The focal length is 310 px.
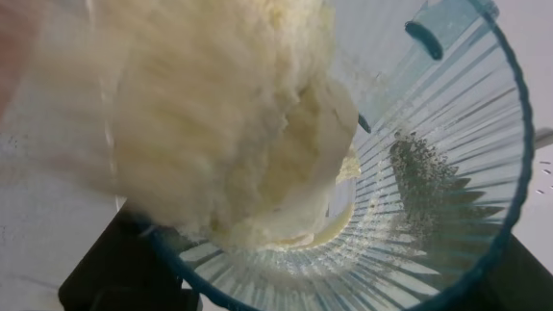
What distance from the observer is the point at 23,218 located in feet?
0.978

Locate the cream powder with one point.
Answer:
(226, 114)

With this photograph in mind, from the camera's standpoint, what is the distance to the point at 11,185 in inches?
9.89

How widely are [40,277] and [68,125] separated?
0.829 feet

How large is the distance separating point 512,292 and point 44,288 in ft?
1.898

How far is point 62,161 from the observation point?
33.2 centimetres

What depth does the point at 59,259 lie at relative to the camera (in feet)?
1.520

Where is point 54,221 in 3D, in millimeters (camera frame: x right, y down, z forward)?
(-277, 83, 382)

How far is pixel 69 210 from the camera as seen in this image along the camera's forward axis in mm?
420

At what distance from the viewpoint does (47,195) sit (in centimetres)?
33.1

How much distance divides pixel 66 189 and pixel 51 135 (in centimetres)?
12.0

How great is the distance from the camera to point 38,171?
0.950 feet

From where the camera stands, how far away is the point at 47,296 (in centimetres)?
48.1

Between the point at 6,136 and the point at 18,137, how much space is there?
1.5 cm

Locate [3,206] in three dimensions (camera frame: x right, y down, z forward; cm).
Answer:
(-22.7, 4.2, 25.4)
